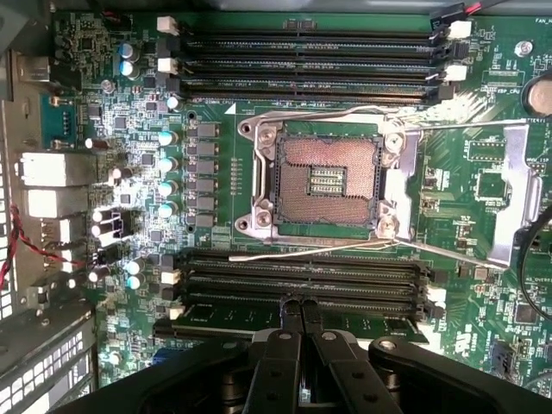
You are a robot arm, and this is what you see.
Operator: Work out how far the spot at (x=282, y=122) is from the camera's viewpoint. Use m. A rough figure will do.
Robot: Its depth is about 0.19 m.
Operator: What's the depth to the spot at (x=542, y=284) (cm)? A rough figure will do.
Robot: The spot at (x=542, y=284) sits about 19 cm away.
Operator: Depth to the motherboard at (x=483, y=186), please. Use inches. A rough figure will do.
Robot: It's about 7 in away.
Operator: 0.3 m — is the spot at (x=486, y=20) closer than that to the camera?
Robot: yes
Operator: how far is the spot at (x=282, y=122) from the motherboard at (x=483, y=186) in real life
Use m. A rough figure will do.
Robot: The distance is about 0.12 m.
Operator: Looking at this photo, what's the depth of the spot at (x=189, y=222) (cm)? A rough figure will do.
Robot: 20 cm, roughly.
